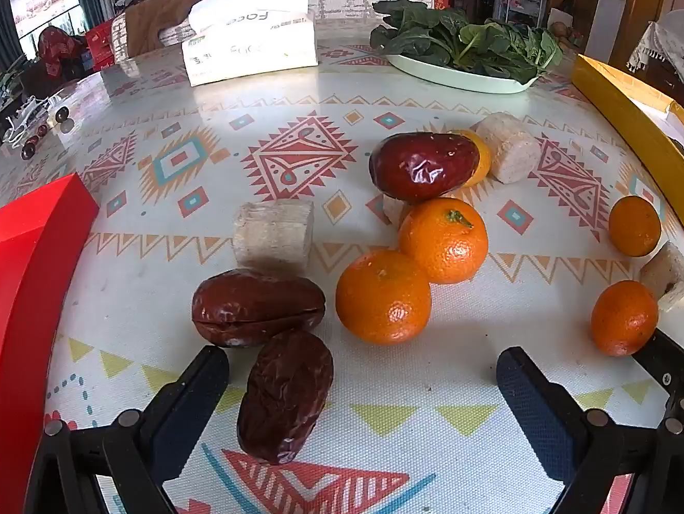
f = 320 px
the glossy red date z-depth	11.8 cm
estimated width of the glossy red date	2.8 cm
